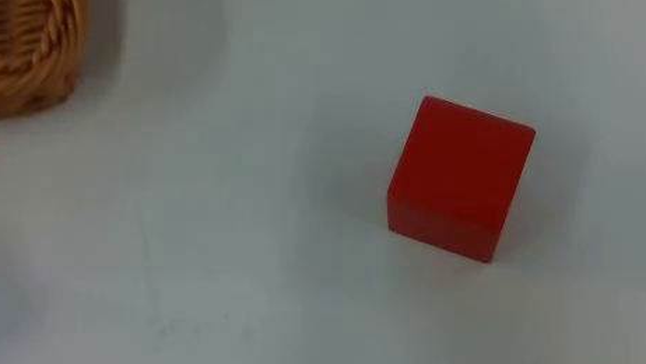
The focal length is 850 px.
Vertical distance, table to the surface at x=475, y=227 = 44mm
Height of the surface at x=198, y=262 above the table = 0mm
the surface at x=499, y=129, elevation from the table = 49mm
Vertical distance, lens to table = 368mm
